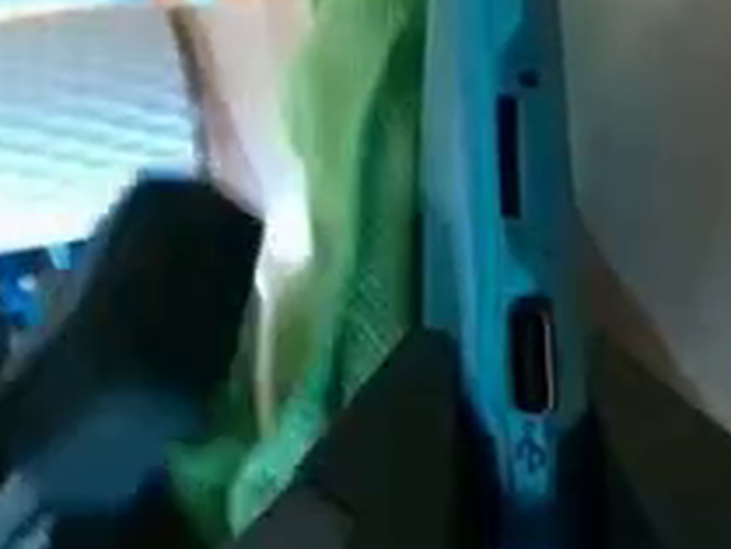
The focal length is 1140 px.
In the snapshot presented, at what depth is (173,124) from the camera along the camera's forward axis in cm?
59.9

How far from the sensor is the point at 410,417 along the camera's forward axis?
0.085 meters

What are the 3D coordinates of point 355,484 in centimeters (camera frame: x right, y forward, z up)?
(-0.1, 7.4, -1.3)

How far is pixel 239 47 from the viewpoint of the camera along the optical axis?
47.2 cm

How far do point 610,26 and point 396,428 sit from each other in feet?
0.435

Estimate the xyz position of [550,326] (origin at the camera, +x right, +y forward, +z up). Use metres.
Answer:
(0.014, 0.087, -0.004)

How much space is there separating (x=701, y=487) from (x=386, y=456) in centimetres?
2.1

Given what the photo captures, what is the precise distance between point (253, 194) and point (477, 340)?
0.419 metres

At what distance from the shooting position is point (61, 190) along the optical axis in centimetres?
59.4

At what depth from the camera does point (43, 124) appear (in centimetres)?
58.1

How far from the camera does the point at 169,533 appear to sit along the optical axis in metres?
0.216

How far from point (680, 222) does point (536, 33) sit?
0.104m

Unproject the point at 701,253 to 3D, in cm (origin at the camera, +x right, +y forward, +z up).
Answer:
(5.5, 18.5, 0.4)

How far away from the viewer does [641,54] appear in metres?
0.190

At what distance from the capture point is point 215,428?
20.8cm

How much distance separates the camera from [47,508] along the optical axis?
0.728 ft
